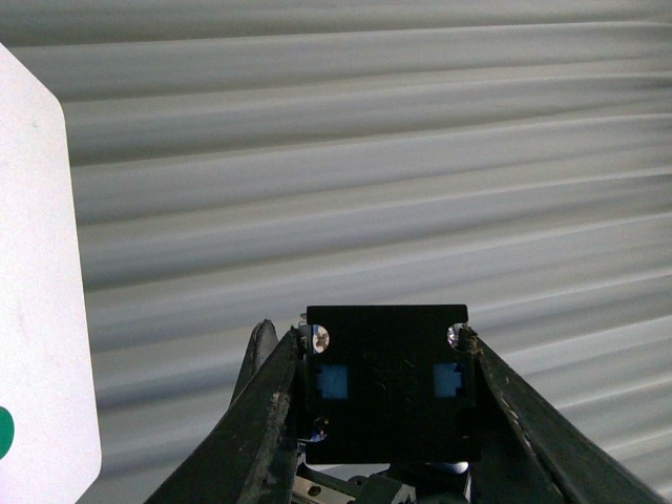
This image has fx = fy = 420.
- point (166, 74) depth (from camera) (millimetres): 921
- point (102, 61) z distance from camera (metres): 0.90
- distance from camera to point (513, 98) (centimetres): 107
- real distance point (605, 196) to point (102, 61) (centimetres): 125
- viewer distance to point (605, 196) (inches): 43
